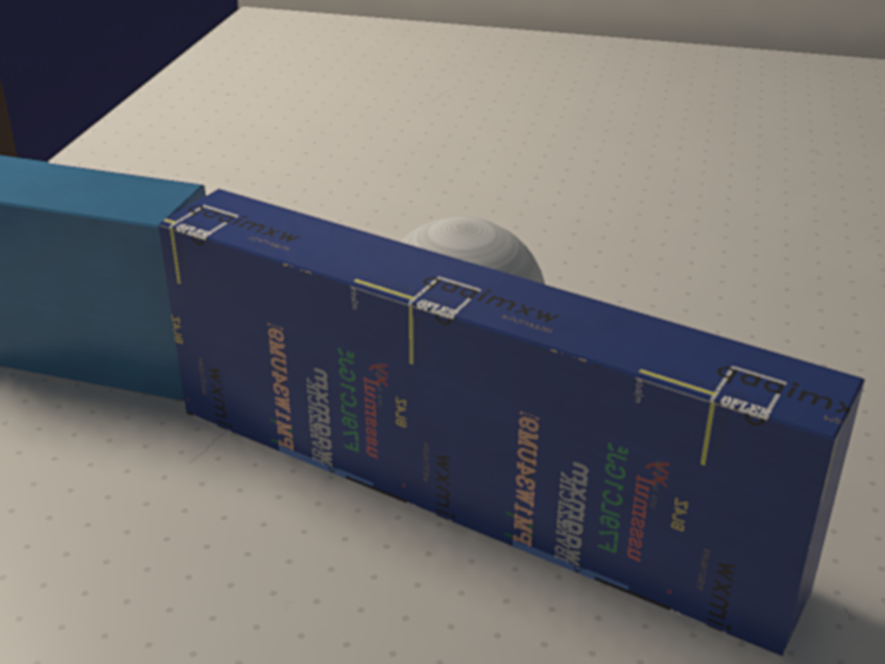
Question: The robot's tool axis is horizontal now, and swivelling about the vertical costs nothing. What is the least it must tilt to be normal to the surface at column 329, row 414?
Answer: 0 degrees

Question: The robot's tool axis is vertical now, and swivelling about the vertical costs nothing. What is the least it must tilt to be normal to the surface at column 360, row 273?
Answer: 0 degrees

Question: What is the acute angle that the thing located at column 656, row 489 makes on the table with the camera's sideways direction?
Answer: 31 degrees

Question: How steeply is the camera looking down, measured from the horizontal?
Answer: 33 degrees

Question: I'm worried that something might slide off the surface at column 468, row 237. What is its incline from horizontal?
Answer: 11 degrees

